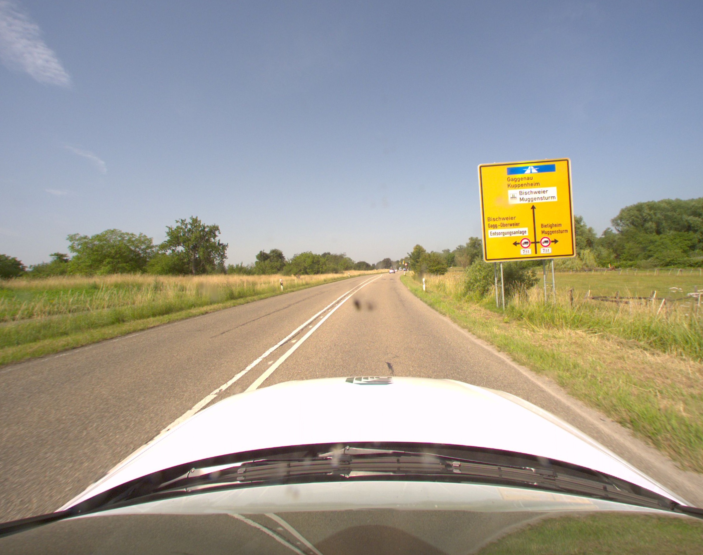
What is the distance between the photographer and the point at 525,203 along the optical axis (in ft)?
31.1

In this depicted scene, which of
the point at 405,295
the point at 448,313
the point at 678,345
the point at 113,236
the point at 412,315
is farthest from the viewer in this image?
the point at 113,236

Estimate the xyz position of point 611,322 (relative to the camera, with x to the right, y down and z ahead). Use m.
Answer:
(6.65, 1.13, 6.94)

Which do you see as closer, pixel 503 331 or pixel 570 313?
pixel 503 331

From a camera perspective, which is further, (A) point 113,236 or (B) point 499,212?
(A) point 113,236

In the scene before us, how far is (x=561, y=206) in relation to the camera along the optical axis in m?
9.36

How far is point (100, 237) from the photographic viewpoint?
42.7 metres

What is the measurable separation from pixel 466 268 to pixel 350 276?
42.8 m

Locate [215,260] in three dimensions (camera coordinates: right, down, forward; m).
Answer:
(-19.69, -2.44, 42.42)

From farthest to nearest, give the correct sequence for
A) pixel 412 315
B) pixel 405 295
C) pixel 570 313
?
pixel 405 295, pixel 412 315, pixel 570 313

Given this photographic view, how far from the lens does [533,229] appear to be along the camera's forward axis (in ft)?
31.1

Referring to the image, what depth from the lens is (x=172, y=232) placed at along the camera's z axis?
43.3m

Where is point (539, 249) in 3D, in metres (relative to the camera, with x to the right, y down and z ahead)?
(6.52, -0.95, 9.48)

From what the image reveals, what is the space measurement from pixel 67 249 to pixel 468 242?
2029 inches

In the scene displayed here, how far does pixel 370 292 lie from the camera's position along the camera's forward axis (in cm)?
2007

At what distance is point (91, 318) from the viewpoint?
903 cm

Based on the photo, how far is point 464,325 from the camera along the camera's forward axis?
24.2 feet

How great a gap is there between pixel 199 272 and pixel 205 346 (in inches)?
1640

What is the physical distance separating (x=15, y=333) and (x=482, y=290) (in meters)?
15.2

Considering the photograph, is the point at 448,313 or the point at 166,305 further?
the point at 166,305

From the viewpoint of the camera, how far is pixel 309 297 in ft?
55.1

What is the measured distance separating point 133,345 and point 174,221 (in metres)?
41.7

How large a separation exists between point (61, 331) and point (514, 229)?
13.8m
